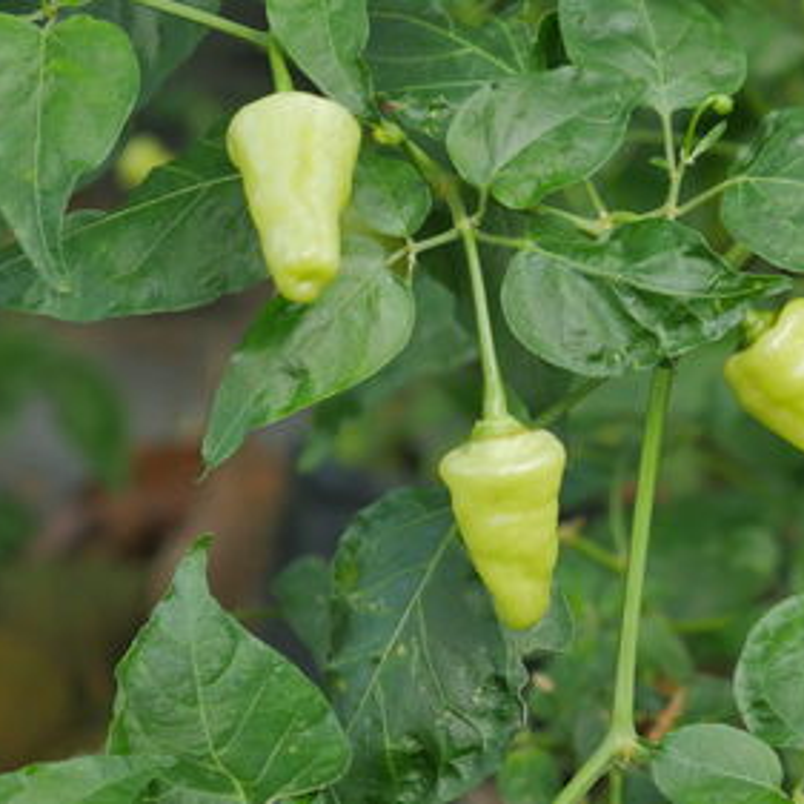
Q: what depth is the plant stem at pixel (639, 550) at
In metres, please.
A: about 0.650 m
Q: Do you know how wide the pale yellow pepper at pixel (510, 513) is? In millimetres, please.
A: about 22 mm
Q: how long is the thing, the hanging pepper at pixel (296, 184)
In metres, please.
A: about 0.043 m
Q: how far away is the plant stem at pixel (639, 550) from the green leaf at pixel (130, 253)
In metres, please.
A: about 0.135 m
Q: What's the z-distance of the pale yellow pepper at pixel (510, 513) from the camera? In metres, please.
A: about 0.599 m
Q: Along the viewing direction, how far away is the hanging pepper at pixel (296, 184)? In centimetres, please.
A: about 57.6 cm
